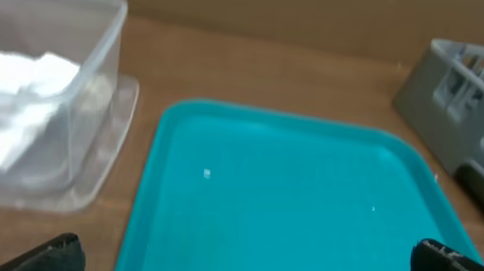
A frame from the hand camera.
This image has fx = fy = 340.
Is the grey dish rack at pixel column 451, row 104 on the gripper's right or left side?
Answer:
right
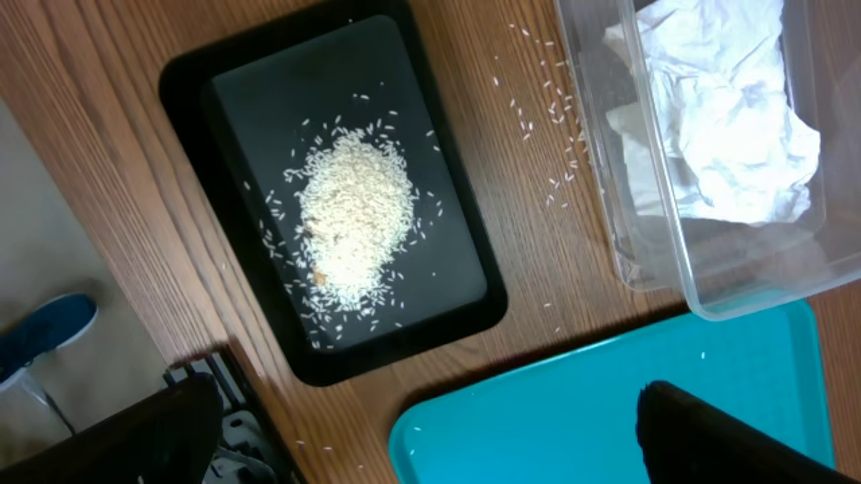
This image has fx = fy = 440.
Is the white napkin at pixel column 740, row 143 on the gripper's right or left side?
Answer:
right
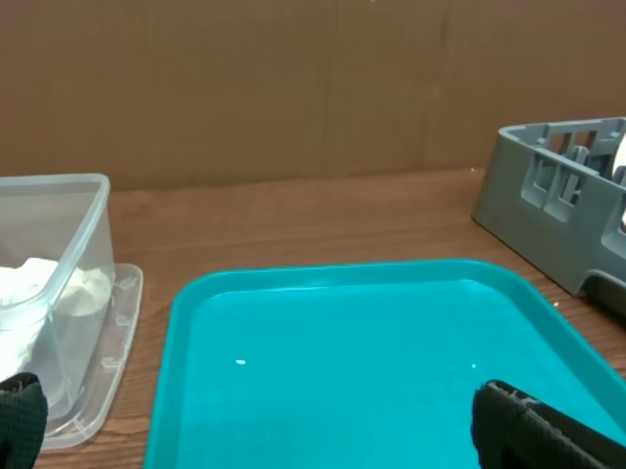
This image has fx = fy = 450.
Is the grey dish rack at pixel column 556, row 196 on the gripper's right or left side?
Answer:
right
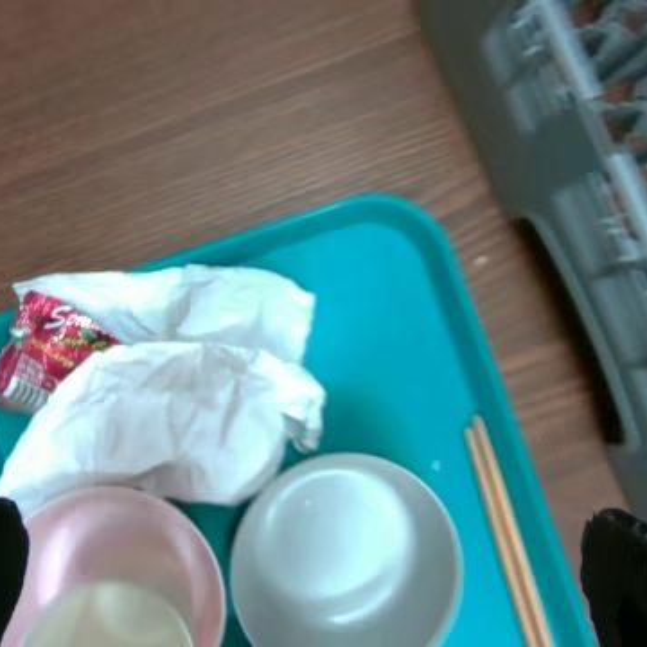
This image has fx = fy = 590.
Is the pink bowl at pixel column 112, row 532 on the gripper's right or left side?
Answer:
left
